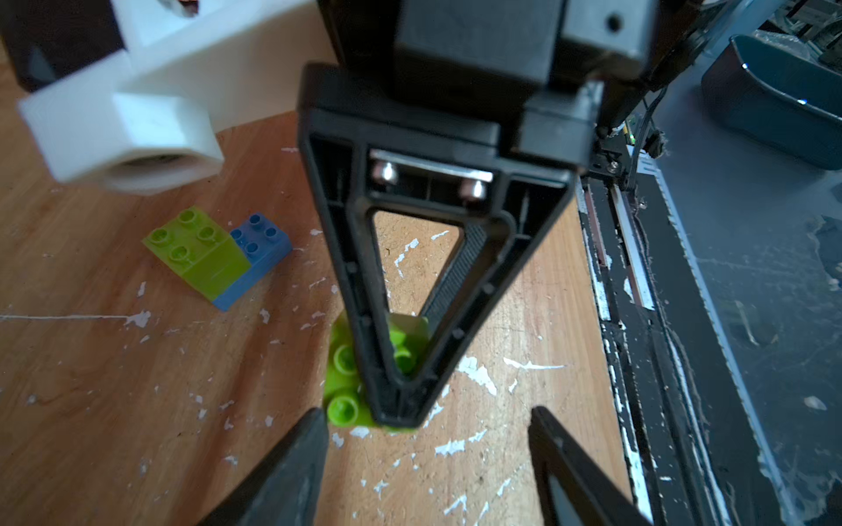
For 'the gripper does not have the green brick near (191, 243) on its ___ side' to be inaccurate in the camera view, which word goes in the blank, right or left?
left
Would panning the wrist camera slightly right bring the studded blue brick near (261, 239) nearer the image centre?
no
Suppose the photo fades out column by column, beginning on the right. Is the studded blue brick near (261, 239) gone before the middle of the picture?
no
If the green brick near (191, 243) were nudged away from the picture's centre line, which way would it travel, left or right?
left
